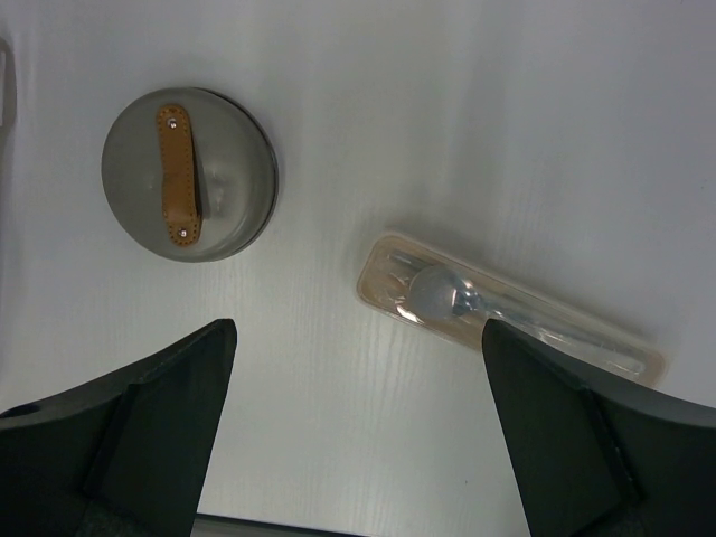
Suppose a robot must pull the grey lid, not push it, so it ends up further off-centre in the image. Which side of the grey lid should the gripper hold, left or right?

left

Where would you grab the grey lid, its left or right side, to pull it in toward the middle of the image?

right

